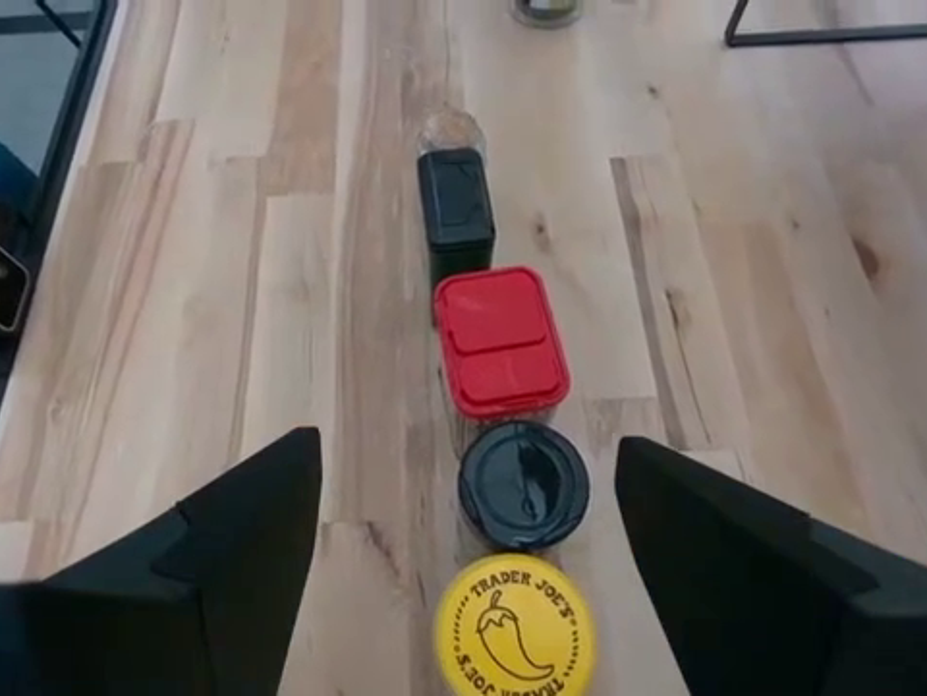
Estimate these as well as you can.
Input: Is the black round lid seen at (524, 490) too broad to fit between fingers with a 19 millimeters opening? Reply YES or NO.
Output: YES
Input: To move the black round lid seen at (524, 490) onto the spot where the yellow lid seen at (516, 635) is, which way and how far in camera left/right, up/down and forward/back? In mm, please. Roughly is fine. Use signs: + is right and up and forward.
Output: (-6, -38, -23)
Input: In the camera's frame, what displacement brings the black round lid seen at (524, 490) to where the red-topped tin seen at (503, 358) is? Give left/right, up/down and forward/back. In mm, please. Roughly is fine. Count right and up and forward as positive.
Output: (-1, 44, 47)
